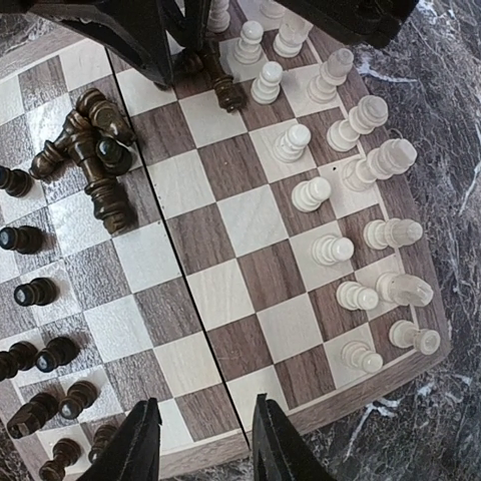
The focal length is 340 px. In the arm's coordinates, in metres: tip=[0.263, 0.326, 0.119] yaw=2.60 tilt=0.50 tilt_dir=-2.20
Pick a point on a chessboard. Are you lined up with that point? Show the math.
Chessboard: pixel (201, 310)
Spot straight below the gripper: (200, 349)
Offset right in the picture ≈ 0.002 m
Offset up in the picture ≈ 0.021 m
Picture right, in the arm's axes = (cos(yaw), sin(yaw)) = (cos(2.60), sin(2.60)) = (-0.857, 0.516)
Picture up, in the arm's axes = (-sin(yaw), cos(yaw)) = (-0.516, -0.857)
Move = offset right × picture right + offset up × picture up = 0.002 × (-0.857, 0.516) + 0.021 × (-0.516, -0.857) = (-0.013, -0.017) m
Target = tip + move = (0.263, 0.326) + (-0.013, -0.017) = (0.250, 0.309) m
Length of the move = √((-0.013)² + (-0.017)²) = 0.021 m
Lined up (within 0.02 m)? 0.021 ≥ 0.02, so no
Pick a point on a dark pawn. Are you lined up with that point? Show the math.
Dark pawn: pixel (4, 366)
Spot straight below the gripper: (200, 349)
Offset right in the picture ≈ -0.096 m
Offset up in the picture ≈ -0.006 m
Picture right, in the arm's axes = (cos(yaw), sin(yaw)) = (cos(2.60), sin(2.60)) = (-0.857, 0.516)
Picture up, in the arm's axes = (-sin(yaw), cos(yaw)) = (-0.516, -0.857)
Move = offset right × picture right + offset up × picture up = -0.096 × (-0.857, 0.516) + (-0.006) × (-0.516, -0.857) = (0.085, -0.044) m
Target = tip + move = (0.263, 0.326) + (0.085, -0.044) = (0.348, 0.282) m
Length of the move = √(0.085² + (-0.044)²) = 0.096 m
Lined up (within 0.02 m)? 0.096 ≥ 0.02, so no
